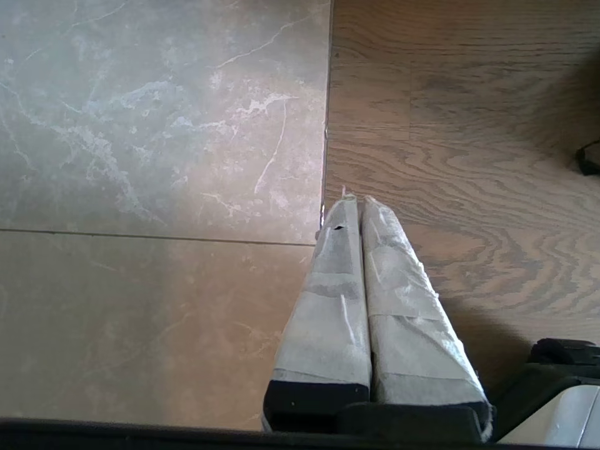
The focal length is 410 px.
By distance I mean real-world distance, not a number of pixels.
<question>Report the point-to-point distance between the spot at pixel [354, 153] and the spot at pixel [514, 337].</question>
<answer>Approximately 363 mm.</answer>
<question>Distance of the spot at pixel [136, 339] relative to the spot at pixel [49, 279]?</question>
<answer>Approximately 160 mm.</answer>
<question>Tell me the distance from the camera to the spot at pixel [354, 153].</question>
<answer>Approximately 622 mm.</answer>
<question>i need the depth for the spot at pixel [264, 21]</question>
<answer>Approximately 651 mm.</answer>
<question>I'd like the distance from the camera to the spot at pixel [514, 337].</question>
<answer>Approximately 583 mm.</answer>
